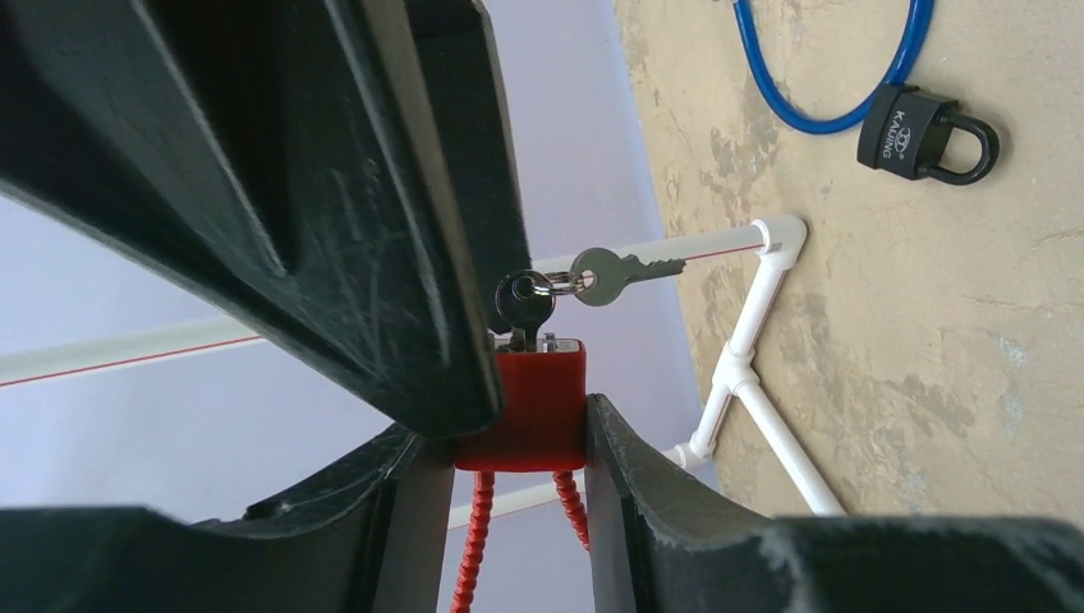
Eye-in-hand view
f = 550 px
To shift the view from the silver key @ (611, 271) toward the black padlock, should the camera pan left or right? right
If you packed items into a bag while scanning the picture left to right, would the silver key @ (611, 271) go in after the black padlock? no
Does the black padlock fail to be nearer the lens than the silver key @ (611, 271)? yes
